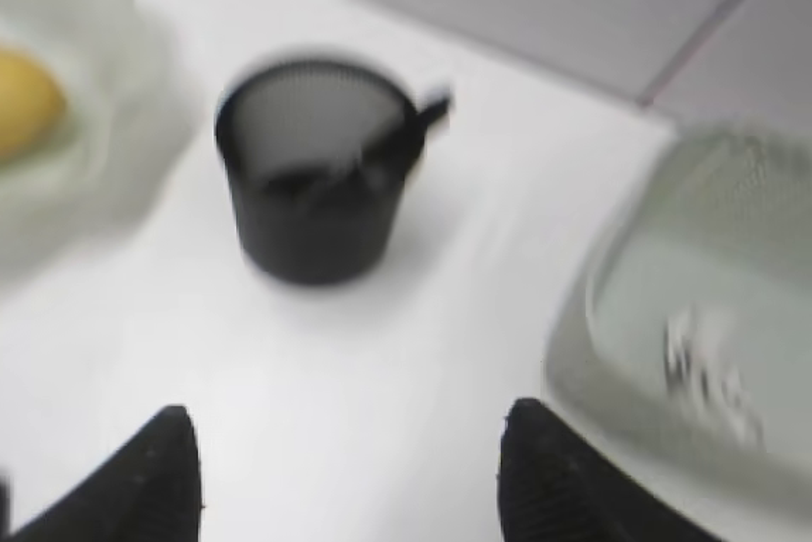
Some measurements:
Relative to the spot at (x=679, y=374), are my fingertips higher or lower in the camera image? In the camera image, the fingertips appear lower than the spot at (x=679, y=374).
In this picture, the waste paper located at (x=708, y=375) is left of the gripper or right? The answer is right.
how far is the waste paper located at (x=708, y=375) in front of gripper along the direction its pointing 18.5 centimeters more.
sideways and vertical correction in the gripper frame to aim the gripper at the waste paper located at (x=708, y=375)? It's 17.0 centimeters to the right and 9.0 centimeters down.
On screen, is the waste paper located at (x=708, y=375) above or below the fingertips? In the picture, the waste paper located at (x=708, y=375) is above the fingertips.
